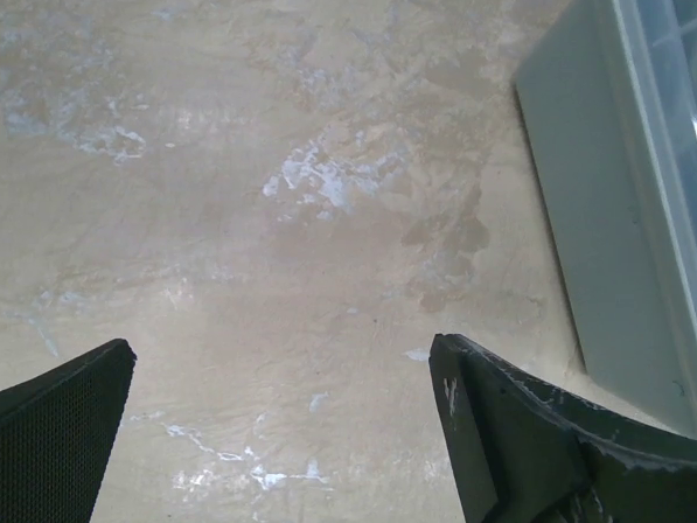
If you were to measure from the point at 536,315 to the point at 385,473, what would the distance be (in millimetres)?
121

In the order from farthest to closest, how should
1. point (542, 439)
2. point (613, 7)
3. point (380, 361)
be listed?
point (380, 361)
point (613, 7)
point (542, 439)

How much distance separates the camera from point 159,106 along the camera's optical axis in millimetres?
261

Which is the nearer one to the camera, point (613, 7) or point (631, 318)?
point (613, 7)

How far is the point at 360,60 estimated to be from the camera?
27.7 centimetres

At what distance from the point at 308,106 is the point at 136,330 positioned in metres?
0.152

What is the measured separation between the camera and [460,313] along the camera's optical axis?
0.282 meters

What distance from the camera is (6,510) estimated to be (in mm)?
78

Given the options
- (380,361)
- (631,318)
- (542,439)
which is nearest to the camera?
(542,439)

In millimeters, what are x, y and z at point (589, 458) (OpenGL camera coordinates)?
(34, -28, -73)

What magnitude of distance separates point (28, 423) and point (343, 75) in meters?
0.237

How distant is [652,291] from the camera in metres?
0.225

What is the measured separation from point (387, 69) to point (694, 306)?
0.604ft

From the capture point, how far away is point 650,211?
0.684ft

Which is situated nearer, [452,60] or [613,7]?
[613,7]

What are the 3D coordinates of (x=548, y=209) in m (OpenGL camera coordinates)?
(0.109, 0.029, -0.284)

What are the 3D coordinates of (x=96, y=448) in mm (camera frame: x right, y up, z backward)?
(-59, -44, -113)

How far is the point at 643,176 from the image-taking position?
8.17 inches

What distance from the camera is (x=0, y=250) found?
0.814 feet

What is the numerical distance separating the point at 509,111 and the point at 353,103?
0.292 ft

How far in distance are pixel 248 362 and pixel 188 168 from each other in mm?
108

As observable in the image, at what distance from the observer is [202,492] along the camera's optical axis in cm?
26.0

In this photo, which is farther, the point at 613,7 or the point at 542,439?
the point at 613,7
